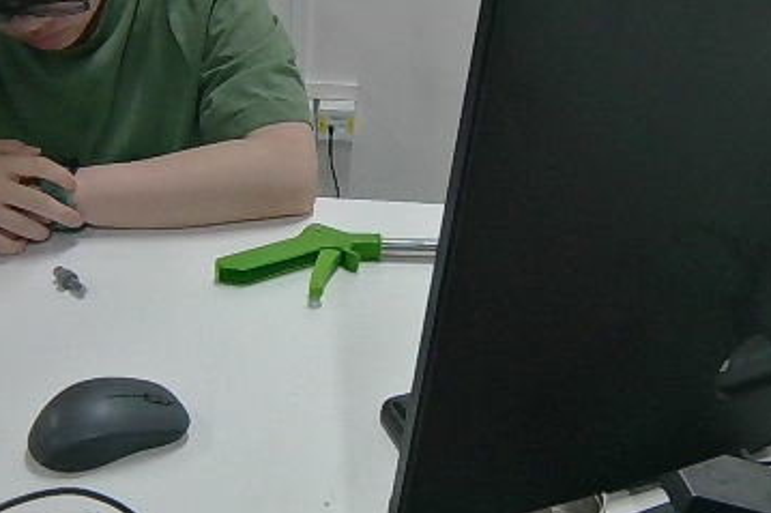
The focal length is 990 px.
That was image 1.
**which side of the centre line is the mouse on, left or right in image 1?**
left

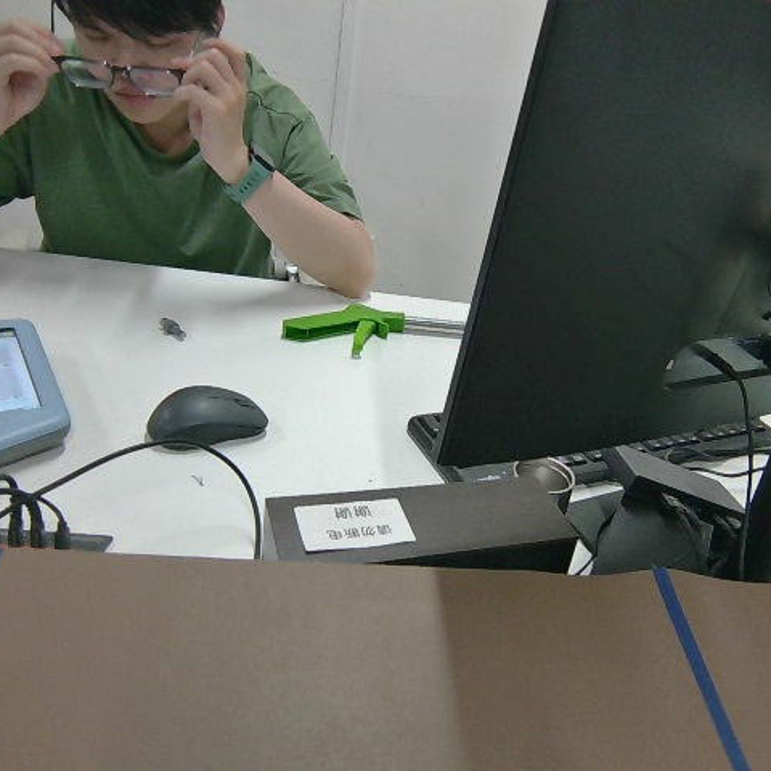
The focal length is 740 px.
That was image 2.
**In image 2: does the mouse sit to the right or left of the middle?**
left

